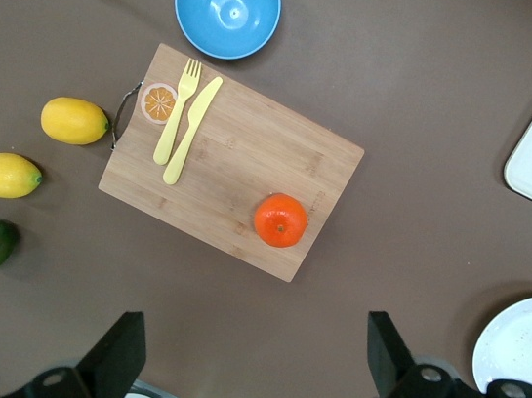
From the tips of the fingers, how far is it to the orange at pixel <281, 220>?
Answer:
0.35 m
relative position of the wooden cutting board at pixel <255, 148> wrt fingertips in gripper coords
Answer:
0.03 m left, 0.07 m up, 0.40 m forward
